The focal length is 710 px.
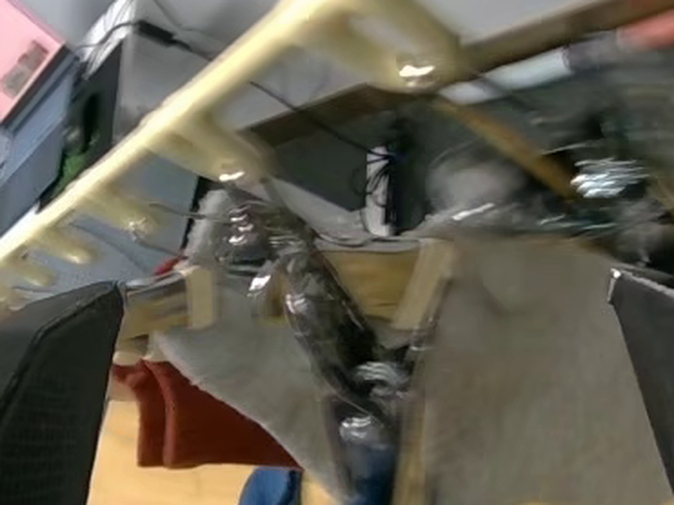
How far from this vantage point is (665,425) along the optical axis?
0.313ft

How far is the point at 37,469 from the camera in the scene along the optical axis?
7.3 cm

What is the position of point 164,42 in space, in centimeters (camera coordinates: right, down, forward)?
(-27.2, -33.0, 110.2)

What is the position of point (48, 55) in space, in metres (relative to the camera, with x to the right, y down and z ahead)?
(-0.512, -0.349, 1.230)

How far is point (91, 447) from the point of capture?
9.0 cm

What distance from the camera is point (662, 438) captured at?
97mm

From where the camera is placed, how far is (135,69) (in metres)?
1.069

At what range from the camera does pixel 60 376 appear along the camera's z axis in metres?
0.081

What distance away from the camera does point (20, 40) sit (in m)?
1.221

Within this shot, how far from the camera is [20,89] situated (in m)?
1.300

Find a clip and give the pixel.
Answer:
(353, 371)
